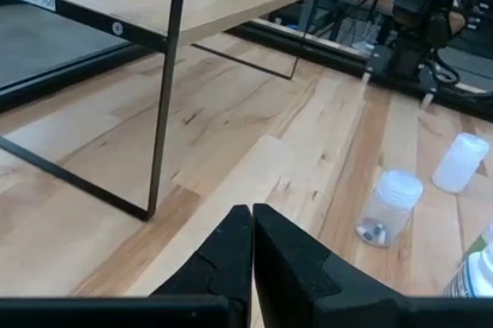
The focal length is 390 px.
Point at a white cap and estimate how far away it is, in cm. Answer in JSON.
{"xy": [399, 187], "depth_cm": 30.6}
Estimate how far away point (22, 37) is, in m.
2.443
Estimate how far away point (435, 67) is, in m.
0.704
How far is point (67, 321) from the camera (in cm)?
3.6
